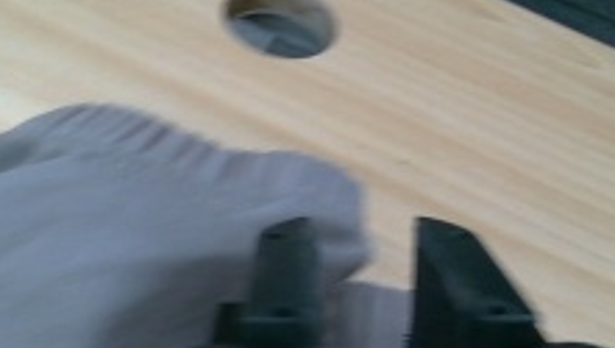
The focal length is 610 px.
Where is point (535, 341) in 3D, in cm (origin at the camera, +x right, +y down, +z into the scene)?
(2.8, 2.0, 7.1)

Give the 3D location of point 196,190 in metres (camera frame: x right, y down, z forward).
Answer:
(-0.036, 0.006, 0.199)

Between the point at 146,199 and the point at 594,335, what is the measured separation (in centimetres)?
15.7

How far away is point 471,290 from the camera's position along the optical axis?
0.255 feet

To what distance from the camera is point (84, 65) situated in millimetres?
229

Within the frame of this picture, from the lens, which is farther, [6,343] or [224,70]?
[224,70]

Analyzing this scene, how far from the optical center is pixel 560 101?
0.902 ft

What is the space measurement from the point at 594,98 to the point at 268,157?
0.535 feet

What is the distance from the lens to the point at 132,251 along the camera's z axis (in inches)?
6.87

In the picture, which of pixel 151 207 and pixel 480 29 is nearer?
pixel 151 207

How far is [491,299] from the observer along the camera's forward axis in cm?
7.6

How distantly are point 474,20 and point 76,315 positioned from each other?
8.95 inches

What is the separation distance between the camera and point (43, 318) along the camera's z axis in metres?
0.155

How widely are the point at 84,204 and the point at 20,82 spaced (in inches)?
2.56

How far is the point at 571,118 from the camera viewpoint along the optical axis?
270mm

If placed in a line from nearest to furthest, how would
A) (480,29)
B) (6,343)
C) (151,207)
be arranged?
(6,343), (151,207), (480,29)

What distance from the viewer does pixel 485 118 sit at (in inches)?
10.14

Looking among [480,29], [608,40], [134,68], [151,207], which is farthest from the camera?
[608,40]

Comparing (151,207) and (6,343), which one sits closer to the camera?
(6,343)

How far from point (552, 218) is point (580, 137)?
51mm

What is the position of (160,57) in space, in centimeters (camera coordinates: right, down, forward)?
(-5.7, -4.5, 24.0)

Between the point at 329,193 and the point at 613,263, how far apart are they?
0.112 meters

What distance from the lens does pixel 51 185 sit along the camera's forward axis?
183 millimetres
